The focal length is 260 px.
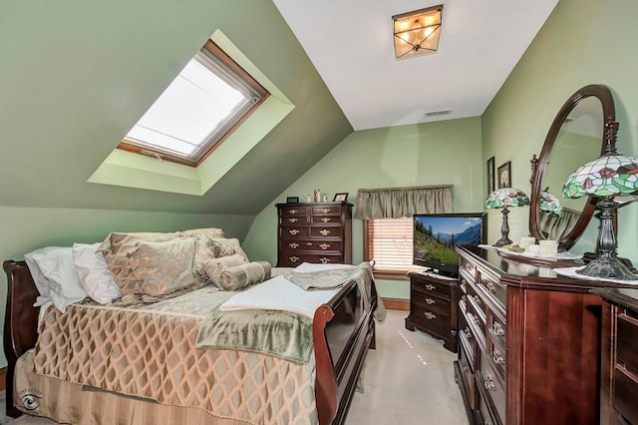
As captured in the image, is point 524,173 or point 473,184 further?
point 473,184

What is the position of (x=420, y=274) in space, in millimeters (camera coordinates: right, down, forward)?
(1210, 745, 3133)

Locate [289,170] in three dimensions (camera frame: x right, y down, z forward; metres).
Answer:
(-0.45, -0.65, 4.02)

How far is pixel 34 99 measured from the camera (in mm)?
1439

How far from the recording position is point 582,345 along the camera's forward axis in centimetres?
93

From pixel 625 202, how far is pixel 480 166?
9.30ft

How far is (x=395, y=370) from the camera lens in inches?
95.2

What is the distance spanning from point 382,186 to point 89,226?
3599mm

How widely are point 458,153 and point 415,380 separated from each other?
3022mm

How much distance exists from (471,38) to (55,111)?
2.92 metres

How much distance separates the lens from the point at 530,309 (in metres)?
0.97

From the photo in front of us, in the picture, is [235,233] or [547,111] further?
[235,233]

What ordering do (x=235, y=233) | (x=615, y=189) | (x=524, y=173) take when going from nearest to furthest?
(x=615, y=189)
(x=524, y=173)
(x=235, y=233)

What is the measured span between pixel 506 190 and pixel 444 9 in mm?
1350

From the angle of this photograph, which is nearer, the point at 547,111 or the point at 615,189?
the point at 615,189

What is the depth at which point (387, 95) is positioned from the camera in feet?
9.86

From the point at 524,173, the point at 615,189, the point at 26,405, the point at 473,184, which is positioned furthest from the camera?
the point at 473,184

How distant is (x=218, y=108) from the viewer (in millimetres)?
2754

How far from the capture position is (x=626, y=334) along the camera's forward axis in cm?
69

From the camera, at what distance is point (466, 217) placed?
3043 millimetres

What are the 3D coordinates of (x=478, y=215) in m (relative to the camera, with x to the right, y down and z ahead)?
(1.80, 0.04, 2.97)

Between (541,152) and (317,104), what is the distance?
2.14m

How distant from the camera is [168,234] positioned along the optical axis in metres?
2.54
